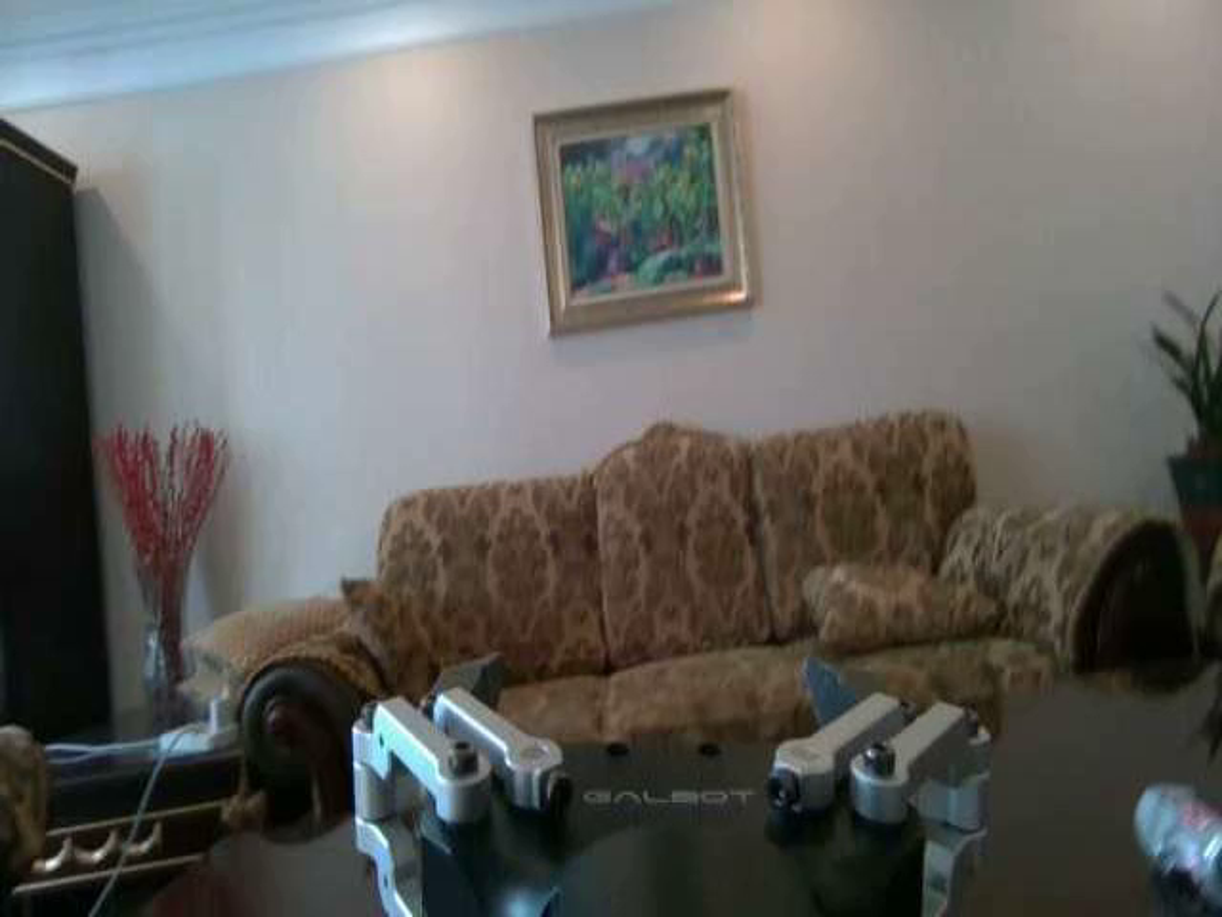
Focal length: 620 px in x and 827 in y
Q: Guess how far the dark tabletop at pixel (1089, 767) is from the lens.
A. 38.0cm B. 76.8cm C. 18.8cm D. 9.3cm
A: B
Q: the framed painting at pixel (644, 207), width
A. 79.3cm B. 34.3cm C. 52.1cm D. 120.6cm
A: A
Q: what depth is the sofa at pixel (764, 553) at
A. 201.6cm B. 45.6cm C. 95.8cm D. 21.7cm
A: A
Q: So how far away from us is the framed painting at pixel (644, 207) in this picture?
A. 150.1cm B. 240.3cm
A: B
